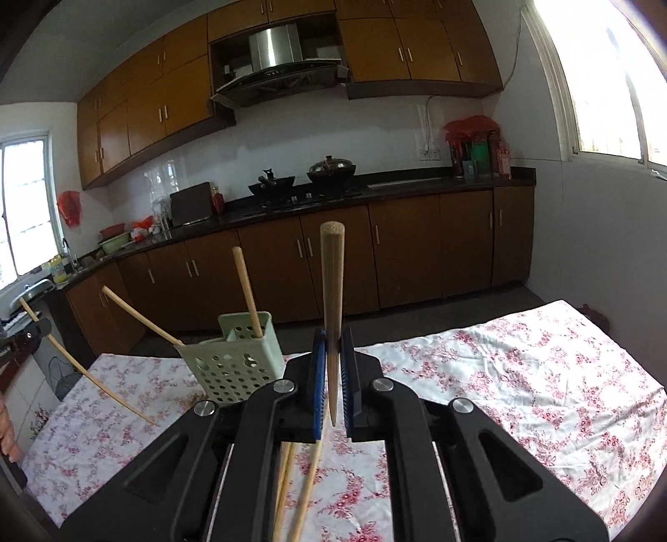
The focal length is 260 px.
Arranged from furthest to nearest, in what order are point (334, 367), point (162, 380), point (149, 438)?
point (162, 380) → point (149, 438) → point (334, 367)

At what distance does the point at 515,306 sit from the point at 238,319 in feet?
5.649

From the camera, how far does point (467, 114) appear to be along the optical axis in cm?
162.8

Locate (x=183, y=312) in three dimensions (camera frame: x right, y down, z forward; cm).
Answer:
(-110.0, 30.6, 164.6)

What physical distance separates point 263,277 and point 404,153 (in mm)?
1376

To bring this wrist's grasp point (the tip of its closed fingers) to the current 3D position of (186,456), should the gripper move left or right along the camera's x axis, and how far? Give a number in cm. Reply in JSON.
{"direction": "left", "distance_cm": 3.9}

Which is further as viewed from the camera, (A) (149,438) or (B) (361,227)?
(B) (361,227)

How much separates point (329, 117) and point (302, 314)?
144.5cm

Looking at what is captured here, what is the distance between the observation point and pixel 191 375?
0.424 meters

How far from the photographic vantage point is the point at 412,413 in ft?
0.209

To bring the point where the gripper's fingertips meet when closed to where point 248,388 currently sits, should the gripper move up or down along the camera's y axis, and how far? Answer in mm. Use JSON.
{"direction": "down", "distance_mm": 128}

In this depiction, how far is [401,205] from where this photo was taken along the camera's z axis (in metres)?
1.368

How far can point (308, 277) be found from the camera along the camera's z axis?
1536mm

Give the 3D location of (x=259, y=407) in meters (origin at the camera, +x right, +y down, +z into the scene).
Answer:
(-0.022, 0.041, 0.067)

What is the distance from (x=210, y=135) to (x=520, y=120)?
7.758ft

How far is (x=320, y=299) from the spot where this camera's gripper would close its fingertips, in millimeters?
1468

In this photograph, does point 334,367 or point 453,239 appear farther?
point 453,239

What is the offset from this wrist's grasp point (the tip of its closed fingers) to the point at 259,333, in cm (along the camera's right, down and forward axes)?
(-8.4, 3.4, 14.5)

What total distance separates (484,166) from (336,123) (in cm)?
115.6

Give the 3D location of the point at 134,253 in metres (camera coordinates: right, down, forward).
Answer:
(-1.459, -0.129, 1.481)

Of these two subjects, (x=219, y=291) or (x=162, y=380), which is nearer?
(x=162, y=380)

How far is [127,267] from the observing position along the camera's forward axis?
1522 mm

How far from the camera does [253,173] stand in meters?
1.847

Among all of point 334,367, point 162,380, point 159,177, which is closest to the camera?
point 334,367

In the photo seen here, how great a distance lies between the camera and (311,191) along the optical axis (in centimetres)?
165.8

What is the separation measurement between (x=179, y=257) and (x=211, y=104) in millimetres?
1059

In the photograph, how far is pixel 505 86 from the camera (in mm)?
1183
